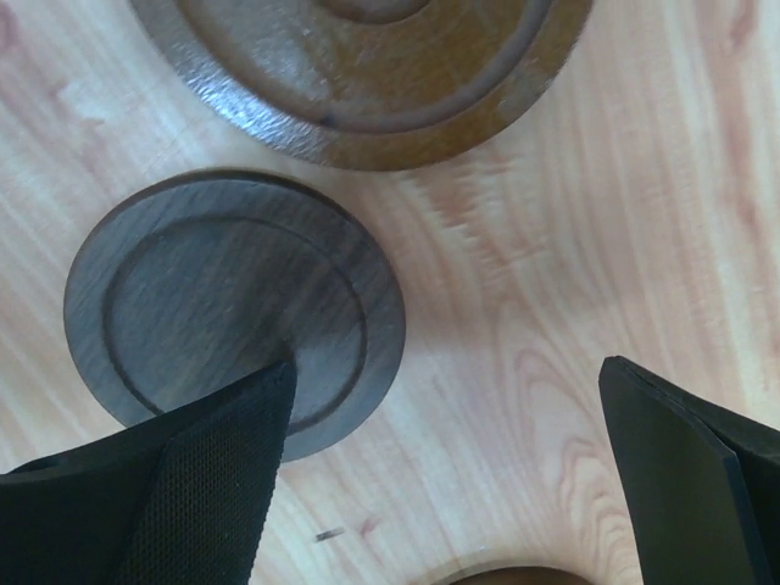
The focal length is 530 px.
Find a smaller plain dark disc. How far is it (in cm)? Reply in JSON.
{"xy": [229, 279], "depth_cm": 14.0}
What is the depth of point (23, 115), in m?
0.122
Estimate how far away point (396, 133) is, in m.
0.133
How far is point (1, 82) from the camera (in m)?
0.119
